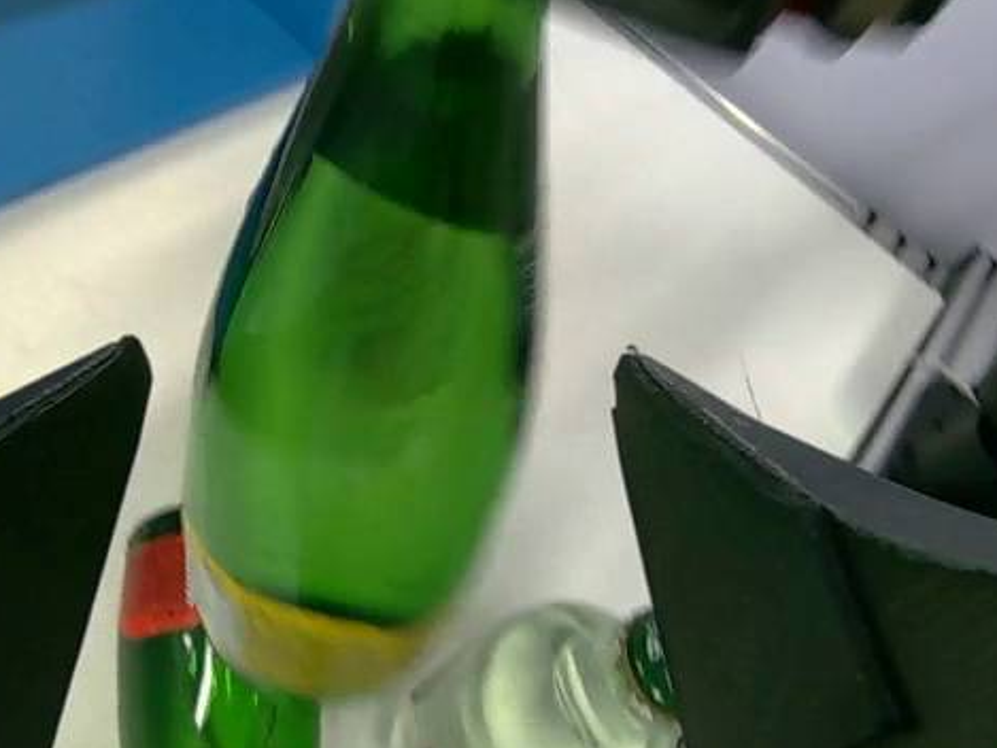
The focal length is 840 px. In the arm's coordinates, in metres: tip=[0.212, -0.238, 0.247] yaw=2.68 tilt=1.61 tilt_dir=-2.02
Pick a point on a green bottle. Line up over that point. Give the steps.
Green bottle: pixel (190, 719)
Going straight down, the gripper lands at: (378, 367)
Error right in the image ~ -0.010 m
Error up in the image ~ -0.017 m
Image right, in the arm's axes = (cos(yaw), sin(yaw)) = (cos(2.68), sin(2.68)) = (-0.895, 0.445)
Image up, in the arm's axes = (-sin(yaw), cos(yaw)) = (-0.445, -0.895)
Move = error right * image right + error up * image up = -0.010 * (-0.895, 0.445) + (-0.017) * (-0.445, -0.895) = (0.017, 0.011) m
New position = tip + move = (0.212, -0.238) + (0.017, 0.011) = (0.229, -0.227) m
Length of the move = sqrt(0.017**2 + 0.011**2) = 0.02025 m
Already lined up (within 0.02 m)? 0.02025 >= 0.02, so no
